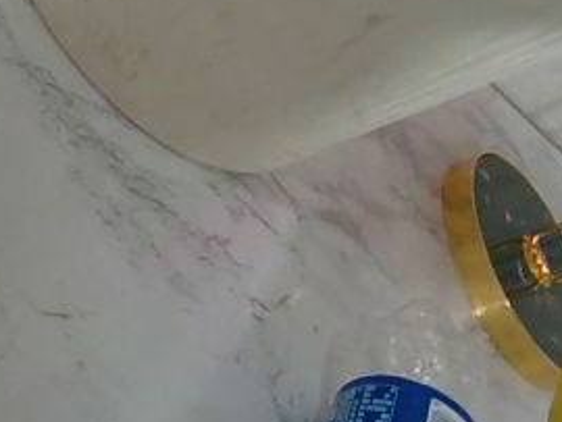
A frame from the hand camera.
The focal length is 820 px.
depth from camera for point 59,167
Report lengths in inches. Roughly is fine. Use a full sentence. The depth of point 59,167 is 11 in.
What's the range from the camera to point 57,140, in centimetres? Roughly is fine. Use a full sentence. In camera coordinates, point 57,140 has a depth of 29 cm.
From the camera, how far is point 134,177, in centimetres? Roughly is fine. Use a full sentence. Point 134,177 has a depth from the camera of 31 cm.
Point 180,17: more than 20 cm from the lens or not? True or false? true
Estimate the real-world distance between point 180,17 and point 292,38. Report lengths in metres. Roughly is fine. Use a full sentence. Between point 180,17 and point 292,38, the distance is 0.04 m.
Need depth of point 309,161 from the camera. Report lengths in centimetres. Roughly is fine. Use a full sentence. Point 309,161 has a depth from the camera of 42 cm.
